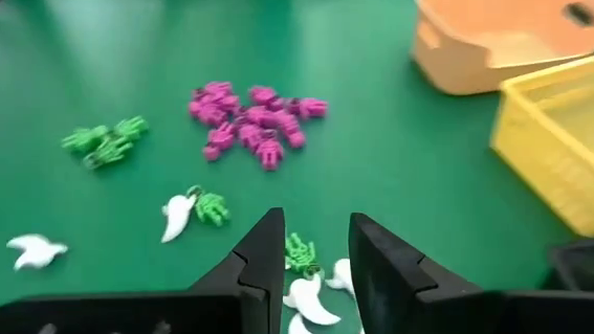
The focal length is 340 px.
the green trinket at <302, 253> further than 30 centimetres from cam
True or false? false
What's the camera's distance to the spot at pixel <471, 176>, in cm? 25.5 centimetres
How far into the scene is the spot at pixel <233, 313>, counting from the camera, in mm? 39 millimetres
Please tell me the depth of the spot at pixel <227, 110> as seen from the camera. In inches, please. 11.4 inches
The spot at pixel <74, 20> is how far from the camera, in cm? 40.5 centimetres
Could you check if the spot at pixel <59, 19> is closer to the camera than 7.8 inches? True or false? false
